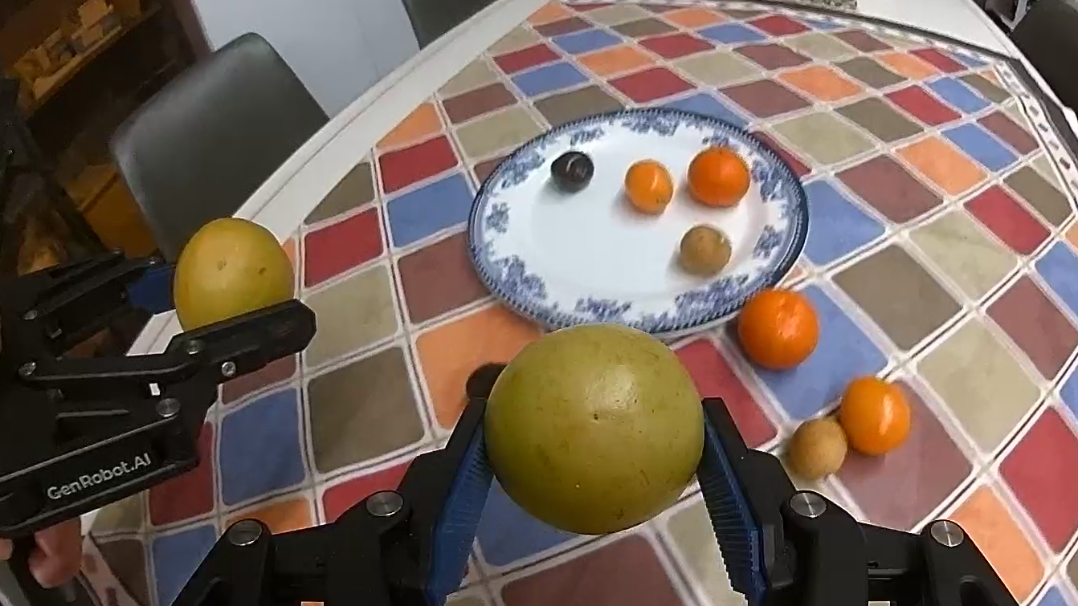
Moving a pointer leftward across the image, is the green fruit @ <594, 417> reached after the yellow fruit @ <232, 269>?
no
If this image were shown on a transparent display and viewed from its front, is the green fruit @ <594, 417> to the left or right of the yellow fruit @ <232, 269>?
right
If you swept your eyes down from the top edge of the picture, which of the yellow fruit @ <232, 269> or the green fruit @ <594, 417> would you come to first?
the yellow fruit
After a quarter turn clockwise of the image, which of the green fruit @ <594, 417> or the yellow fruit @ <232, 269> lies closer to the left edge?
the green fruit
